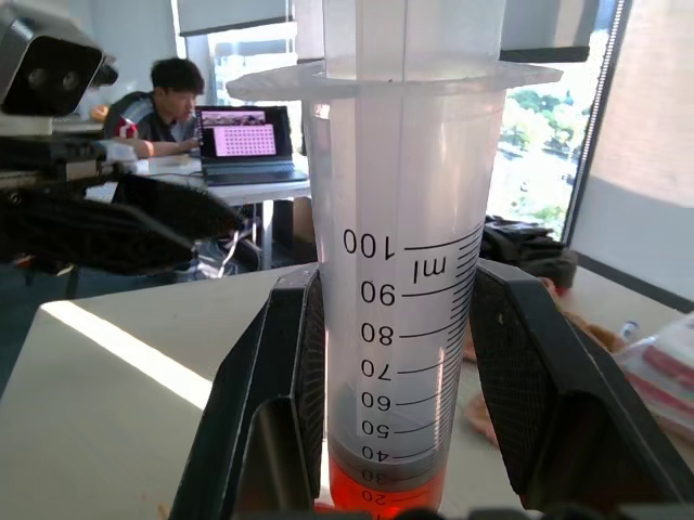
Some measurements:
[request] distance camera the surface at x=204, y=213
Tell me briefly.
[reply] The surface at x=204, y=213 sits about 0.202 m away.
[request] What is the distance between the camera and the surface at x=642, y=386? Tell me briefly.
[reply] Somewhere near 0.375 m.
[request] The surface at x=419, y=122 or the surface at x=564, y=287: which one is farther away from the camera? Tell me briefly.
[reply] The surface at x=564, y=287 sits farther back.
[request] Now find how far the surface at x=354, y=332 is from the surface at x=642, y=386. Tell me briefly.
[reply] I'd say 0.408 m.
[request] depth of the surface at x=124, y=364 relative to the surface at x=354, y=332, how much more
Tell me briefly.
[reply] Approximately 0.366 m.
[request] Tell me if the surface at x=387, y=156 is nearer to the camera than 0.04 m.
[reply] no
[request] Calculate the distance from the surface at x=387, y=156 to the surface at x=564, y=287. Tell me briefly.
[reply] Close to 0.669 m.
